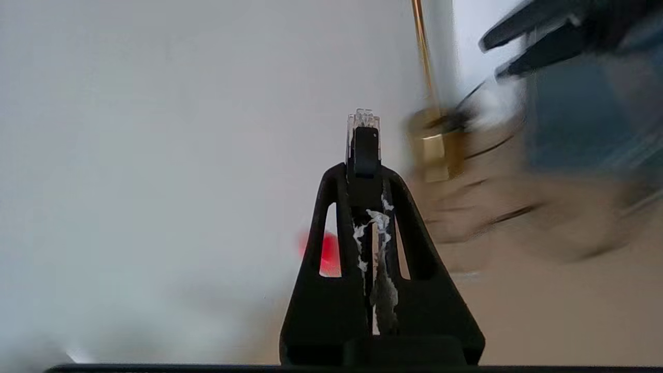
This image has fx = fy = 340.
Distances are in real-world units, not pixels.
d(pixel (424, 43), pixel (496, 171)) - 27 centimetres
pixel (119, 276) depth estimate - 36 centimetres
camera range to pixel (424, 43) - 57 centimetres
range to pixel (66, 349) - 34 centimetres
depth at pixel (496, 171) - 64 centimetres
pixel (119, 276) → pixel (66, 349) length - 8 centimetres
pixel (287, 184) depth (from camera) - 51 centimetres
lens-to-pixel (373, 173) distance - 10 centimetres
